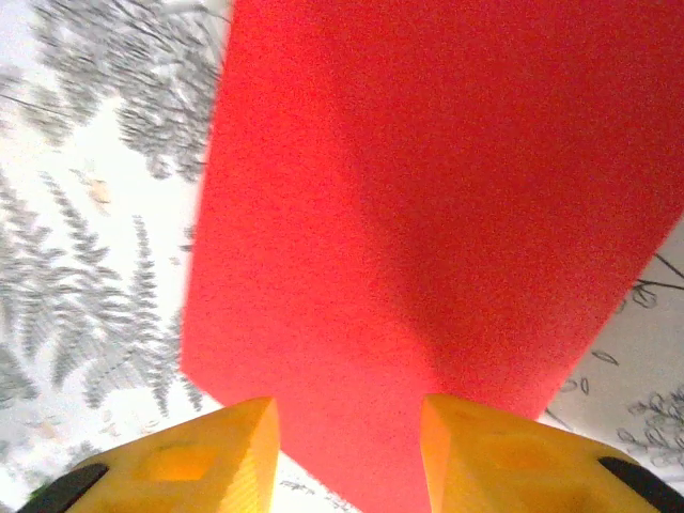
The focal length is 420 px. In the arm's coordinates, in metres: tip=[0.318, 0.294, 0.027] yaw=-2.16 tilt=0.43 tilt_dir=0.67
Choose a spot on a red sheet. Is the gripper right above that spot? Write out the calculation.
Red sheet: at (445, 181)
Where the gripper would land: (377, 372)
Error right in the image ~ 0.016 m
Error up in the image ~ 0.050 m
Image right, in the arm's axes = (cos(yaw), sin(yaw)) = (cos(-2.16), sin(-2.16)) = (-0.556, -0.831)
Image up, in the arm's axes = (-sin(yaw), cos(yaw)) = (0.831, -0.556)
Move = error right * image right + error up * image up = 0.016 * (-0.556, -0.831) + 0.050 * (0.831, -0.556) = (0.033, -0.041) m
Goal = tip + move = (0.318, 0.294) + (0.033, -0.041) = (0.351, 0.253) m
Length of the move = sqrt(0.033**2 + (-0.041)**2) = 0.053 m
Lined up (within 0.02 m)? 0.053 >= 0.02, so no
